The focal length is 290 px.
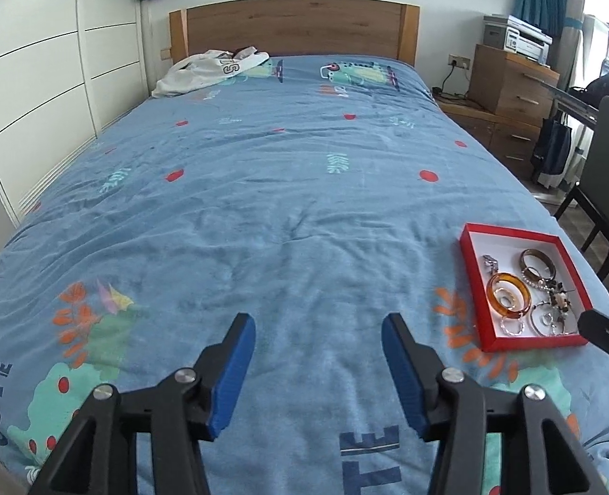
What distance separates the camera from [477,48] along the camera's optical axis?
4.505ft

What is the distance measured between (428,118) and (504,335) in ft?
2.846

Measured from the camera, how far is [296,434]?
9.49 inches

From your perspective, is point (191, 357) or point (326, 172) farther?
point (326, 172)

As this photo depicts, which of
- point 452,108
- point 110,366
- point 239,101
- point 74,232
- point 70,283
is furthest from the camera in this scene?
point 452,108

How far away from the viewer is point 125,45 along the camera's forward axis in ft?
4.172

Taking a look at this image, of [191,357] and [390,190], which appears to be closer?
[191,357]

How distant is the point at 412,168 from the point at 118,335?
2.099ft

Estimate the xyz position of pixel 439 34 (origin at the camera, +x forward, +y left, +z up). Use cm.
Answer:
(137.4, -85.8, 138.7)

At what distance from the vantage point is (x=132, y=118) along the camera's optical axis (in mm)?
971

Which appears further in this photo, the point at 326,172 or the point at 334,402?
the point at 326,172

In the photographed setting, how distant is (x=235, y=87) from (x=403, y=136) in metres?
0.819

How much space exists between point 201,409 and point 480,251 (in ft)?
1.525

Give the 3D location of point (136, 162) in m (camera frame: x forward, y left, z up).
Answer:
(0.647, 0.440, 0.217)

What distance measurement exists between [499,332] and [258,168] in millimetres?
522

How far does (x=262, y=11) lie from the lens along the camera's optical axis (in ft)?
4.356

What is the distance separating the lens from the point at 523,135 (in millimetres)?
1404

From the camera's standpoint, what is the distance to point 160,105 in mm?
1063

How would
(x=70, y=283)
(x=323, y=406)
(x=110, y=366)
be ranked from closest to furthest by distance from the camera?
(x=323, y=406), (x=110, y=366), (x=70, y=283)

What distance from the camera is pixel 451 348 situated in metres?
0.296

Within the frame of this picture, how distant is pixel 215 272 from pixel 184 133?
57.8 centimetres

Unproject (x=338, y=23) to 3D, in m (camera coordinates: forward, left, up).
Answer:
(1.371, -0.186, 1.340)

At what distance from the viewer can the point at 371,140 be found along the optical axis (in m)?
0.715
